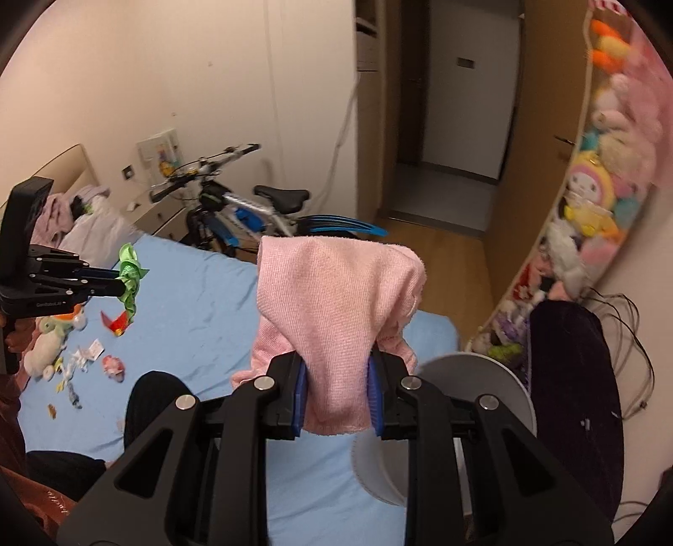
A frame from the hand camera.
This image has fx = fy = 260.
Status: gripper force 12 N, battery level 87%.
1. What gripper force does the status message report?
The reported gripper force is 12 N.
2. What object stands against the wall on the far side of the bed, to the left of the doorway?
A bicycle
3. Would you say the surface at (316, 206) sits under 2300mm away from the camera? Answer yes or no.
yes
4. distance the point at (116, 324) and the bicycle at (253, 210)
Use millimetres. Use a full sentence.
As the crow flies, the point at (116, 324) to the bicycle at (253, 210) is 771mm.
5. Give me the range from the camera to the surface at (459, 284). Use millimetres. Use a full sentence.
The camera sees the surface at (459, 284) at a depth of 1422mm.
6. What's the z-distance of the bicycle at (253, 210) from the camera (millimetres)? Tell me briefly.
The bicycle at (253, 210) appears at a camera distance of 1121mm.
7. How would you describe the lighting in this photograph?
The room is lit fairly evenly by soft indoor light, with no harsh shadows.
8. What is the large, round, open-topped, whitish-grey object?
A bin or bucket
